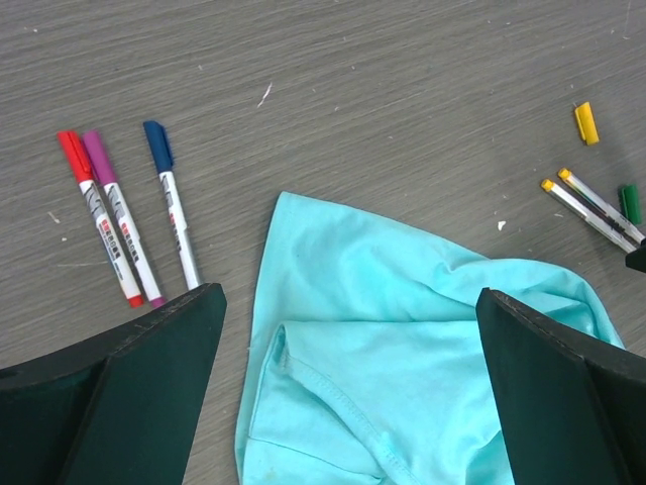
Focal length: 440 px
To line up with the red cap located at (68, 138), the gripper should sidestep left.
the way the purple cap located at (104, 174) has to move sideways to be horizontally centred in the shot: right.
